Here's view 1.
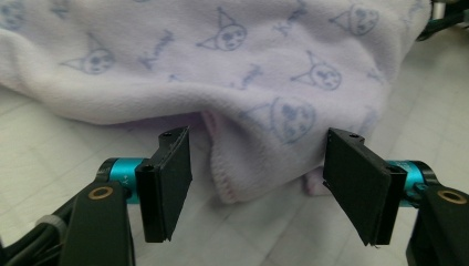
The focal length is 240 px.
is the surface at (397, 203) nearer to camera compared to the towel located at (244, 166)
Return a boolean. true
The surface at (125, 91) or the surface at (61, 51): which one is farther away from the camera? surface at (61, 51)
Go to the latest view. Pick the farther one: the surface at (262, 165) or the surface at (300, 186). surface at (300, 186)
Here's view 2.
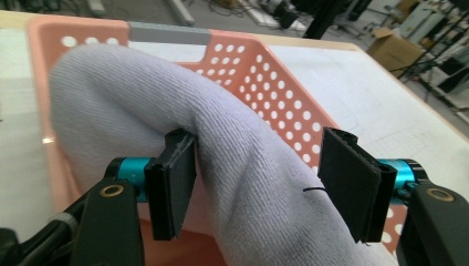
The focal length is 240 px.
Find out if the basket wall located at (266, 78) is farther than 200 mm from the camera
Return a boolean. true
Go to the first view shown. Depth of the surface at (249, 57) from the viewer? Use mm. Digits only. 110
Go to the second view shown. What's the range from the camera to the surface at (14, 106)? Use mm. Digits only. 201
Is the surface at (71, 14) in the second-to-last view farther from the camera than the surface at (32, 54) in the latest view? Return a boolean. false
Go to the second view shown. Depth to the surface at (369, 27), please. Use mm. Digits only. 3725
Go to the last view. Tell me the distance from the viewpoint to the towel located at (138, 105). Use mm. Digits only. 93
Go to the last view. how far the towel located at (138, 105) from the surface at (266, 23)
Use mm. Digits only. 2412
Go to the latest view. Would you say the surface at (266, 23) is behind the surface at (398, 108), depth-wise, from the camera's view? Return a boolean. true
